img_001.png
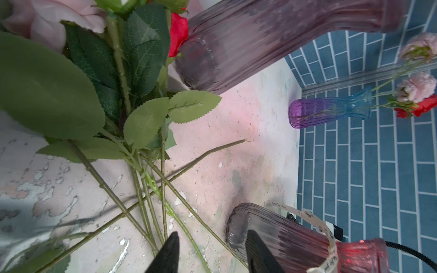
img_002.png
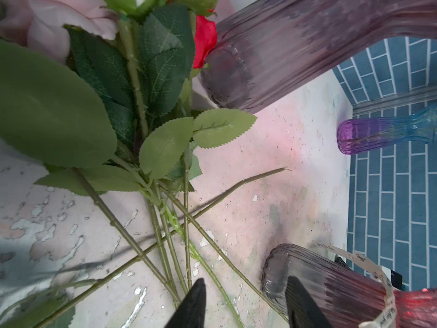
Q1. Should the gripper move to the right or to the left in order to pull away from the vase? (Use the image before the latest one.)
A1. Left.

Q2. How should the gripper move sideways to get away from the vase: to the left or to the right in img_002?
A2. Left.

